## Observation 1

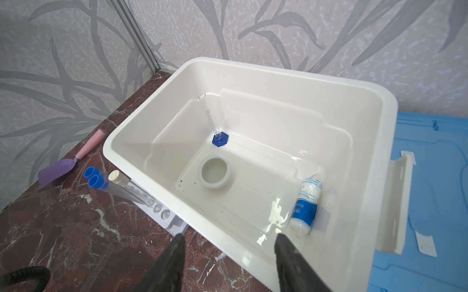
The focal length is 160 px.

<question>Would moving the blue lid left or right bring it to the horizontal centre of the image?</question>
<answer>Right</answer>
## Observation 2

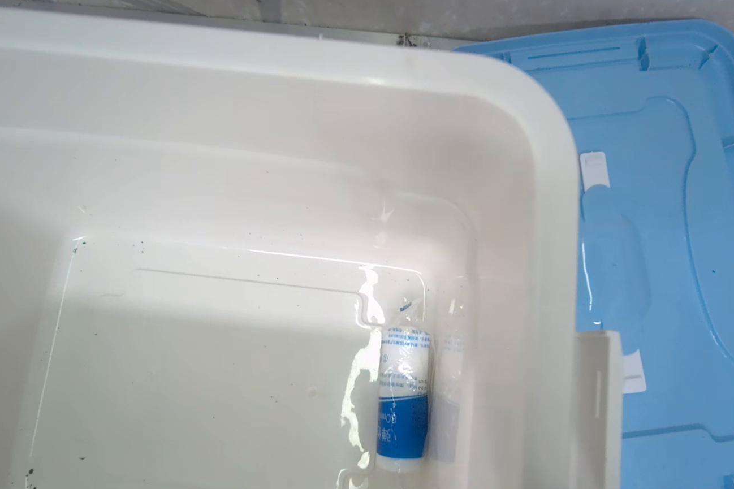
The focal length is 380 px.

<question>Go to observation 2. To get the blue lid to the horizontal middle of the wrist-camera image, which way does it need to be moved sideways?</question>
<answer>Left</answer>
